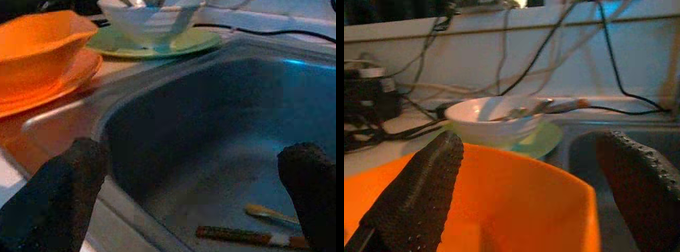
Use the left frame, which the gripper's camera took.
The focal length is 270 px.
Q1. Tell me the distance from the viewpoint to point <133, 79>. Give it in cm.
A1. 32.5 cm.

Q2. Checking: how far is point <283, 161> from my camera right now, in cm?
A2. 9.8 cm.

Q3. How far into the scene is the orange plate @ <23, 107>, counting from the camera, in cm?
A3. 22.7 cm.

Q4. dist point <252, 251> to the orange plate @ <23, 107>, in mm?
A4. 300 mm.

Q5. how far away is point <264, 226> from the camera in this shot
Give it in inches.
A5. 14.0 in.

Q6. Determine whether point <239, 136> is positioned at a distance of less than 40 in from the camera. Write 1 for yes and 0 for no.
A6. 1

